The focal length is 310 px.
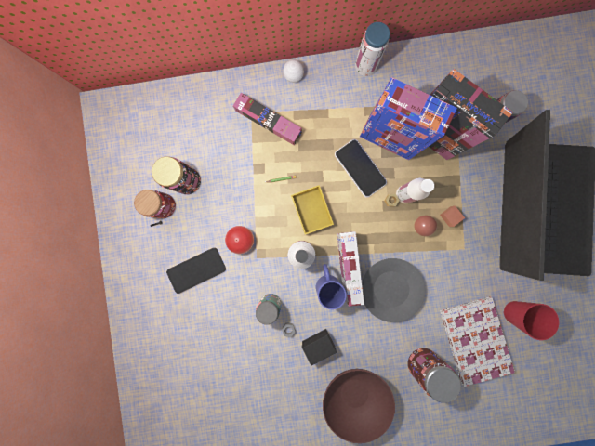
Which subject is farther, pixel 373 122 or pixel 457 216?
pixel 457 216

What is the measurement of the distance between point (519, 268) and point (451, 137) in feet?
1.137

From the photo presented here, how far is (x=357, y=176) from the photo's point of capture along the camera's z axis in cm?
85.2

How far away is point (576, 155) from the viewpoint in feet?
2.758

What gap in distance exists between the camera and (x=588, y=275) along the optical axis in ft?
2.719

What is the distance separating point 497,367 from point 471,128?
628mm

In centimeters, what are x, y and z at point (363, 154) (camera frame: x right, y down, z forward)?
(18.1, -18.9, 85.4)

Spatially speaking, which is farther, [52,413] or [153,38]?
[153,38]

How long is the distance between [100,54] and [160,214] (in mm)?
416

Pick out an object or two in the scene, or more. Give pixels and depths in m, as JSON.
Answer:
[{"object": "laptop", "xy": [561, 204], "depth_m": 0.837}, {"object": "phone", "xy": [196, 270], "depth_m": 0.850}, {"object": "bowl", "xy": [358, 406], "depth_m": 0.834}]

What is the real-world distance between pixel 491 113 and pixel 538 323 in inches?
21.80

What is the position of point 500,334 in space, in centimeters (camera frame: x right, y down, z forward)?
(54.2, 29.6, 82.6)

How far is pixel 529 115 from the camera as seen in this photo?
0.859 metres

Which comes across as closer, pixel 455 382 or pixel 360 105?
pixel 455 382

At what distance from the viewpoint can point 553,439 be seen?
827mm

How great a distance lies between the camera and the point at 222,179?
0.867 m

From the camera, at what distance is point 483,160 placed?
33.71 inches

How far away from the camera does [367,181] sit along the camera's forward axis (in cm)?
85.1
